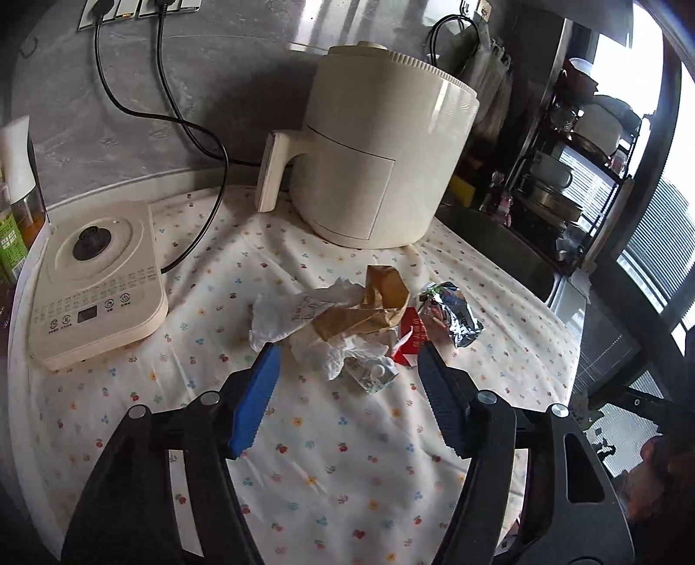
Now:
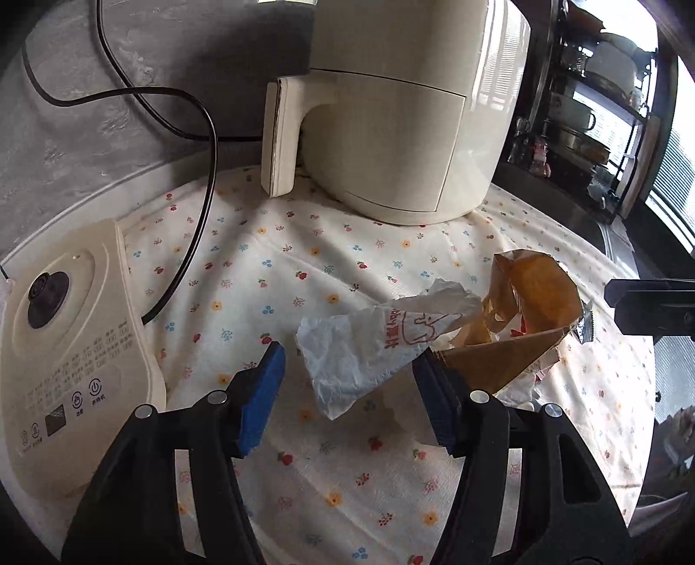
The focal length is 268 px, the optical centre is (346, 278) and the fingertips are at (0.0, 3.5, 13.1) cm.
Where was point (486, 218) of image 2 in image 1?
[417, 251]
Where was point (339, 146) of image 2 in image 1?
[309, 185]
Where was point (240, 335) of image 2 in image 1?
[218, 290]
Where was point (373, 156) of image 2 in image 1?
[330, 195]
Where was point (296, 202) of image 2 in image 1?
[274, 218]
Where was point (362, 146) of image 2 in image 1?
[324, 187]
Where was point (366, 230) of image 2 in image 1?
[315, 245]
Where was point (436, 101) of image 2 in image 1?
[372, 163]
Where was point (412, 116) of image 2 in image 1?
[354, 172]
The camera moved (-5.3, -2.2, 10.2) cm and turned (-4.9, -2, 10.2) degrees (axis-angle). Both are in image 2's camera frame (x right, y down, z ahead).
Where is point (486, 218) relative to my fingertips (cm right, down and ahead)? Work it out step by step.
In image 1: (417, 251)
Lens distortion: too large to triangulate
Depth ≈ 26.9 cm
Right of the camera ≈ 15.8 cm
Down from the camera ≈ -6.7 cm
From the fingertips = (right, down, depth) - fingertips = (15.8, -6.7, 26.9) - (0.0, 3.5, 13.1) = (15.8, -10.2, 13.8) cm
Between the fingers? no
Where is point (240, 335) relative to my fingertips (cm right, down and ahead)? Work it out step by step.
In image 1: (218, 290)
Lens distortion: small
Corrected for the turn = (218, 290) rotated by (4.9, 2, -10.2) degrees = (232, 288)
Parallax in y = 288 - 335 = -47 px
Pixels from centre = 288 - 278 = 10 px
Depth = (focal length × move down - pixels from centre × move ahead) / parallax = (268 × (-2.2) - 10 × 10.2) / (-47) = (-589.6 - 102) / (-47) = -691.6 / (-47) = 14.7 cm
Right of the camera ≈ -6.3 cm
Down from the camera ≈ 3.4 cm
From the fingertips = (right, down, depth) - fingertips = (-6.3, 3.4, 14.7) - (0.0, 3.5, 13.1) = (-6.3, -0.1, 1.6) cm
Between the fingers? no
